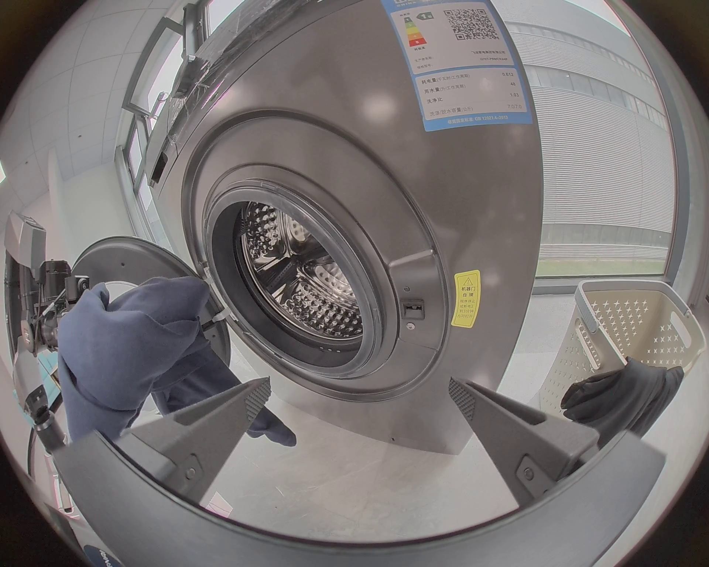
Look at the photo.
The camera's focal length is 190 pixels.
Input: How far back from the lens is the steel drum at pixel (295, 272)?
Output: 24.0 in.
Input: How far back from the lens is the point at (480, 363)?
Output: 6.4 in.
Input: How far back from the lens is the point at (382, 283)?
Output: 6.9 in.
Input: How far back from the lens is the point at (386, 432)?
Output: 14.3 in.
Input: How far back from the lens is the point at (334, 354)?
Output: 13.5 in.
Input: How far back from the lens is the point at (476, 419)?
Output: 2.7 in.
